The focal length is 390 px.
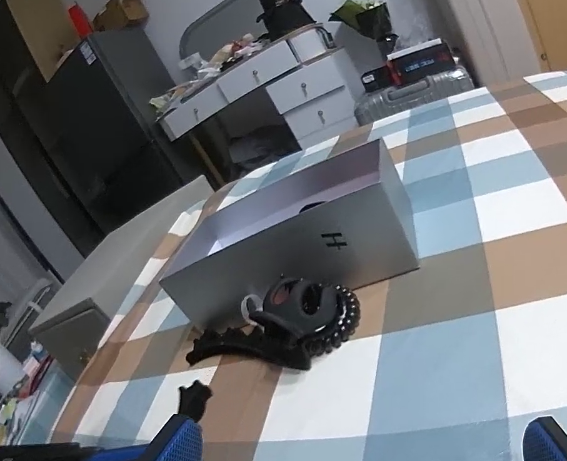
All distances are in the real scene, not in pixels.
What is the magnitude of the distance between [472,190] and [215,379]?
0.24m

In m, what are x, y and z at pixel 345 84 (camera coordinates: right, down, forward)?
(0.244, -0.657, 1.624)

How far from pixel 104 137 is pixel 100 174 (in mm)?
281

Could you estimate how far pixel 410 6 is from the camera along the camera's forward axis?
170.7cm

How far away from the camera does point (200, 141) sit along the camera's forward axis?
7.088ft

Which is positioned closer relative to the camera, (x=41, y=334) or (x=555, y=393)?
(x=555, y=393)

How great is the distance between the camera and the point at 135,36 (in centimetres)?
206.2

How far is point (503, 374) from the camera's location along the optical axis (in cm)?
13.6

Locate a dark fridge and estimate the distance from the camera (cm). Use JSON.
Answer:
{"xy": [104, 117], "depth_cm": 200.1}

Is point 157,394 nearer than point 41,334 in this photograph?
Yes

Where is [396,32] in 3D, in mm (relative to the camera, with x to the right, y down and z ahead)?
(529, -1079, 1804)

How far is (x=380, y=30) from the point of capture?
5.478ft

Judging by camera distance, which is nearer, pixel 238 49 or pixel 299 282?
pixel 299 282

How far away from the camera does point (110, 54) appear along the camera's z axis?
185.6 centimetres

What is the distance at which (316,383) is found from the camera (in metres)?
0.20

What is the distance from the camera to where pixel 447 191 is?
0.30 m

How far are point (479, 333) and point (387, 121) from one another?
480 mm

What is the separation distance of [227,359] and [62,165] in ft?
8.61
